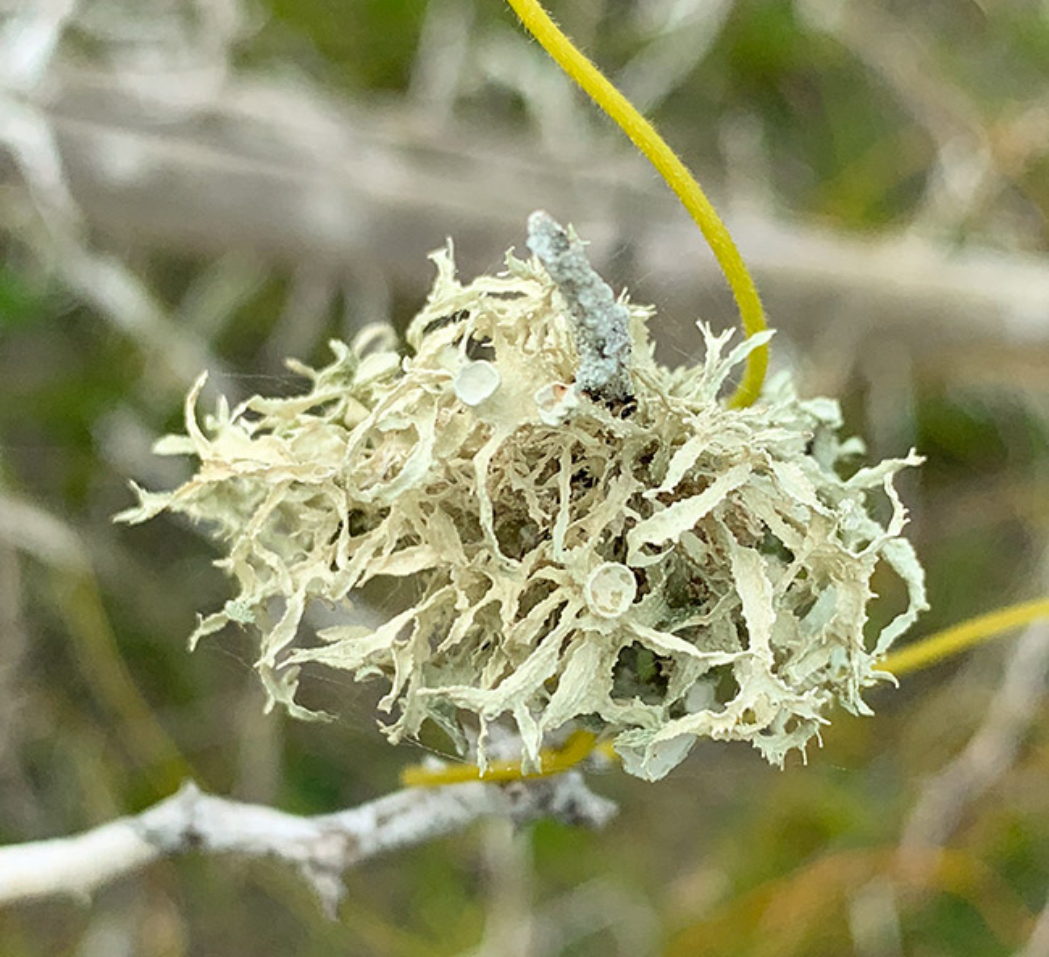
Q: Tell me how far it is between the lichen clump at [549, 536] and the dried twig at [586, 310]. Give it in mm.
A: 17
Q: If you measured straight from point [451, 589] to point [806, 415] with a ruler, what would you get? Give it in mm.
A: 26
Q: Guess how far point [806, 415] is from the lens. Give it in mm.
A: 103
Q: How far from the camera would you say point [722, 560] is? Give it in mm.
A: 97
Q: how far away is point [610, 604] from point [722, 560]
Give it in mm.
A: 9
Q: Compute the depth of the lichen clump at [549, 536] in camera coordinates. Give it in mm.
A: 97
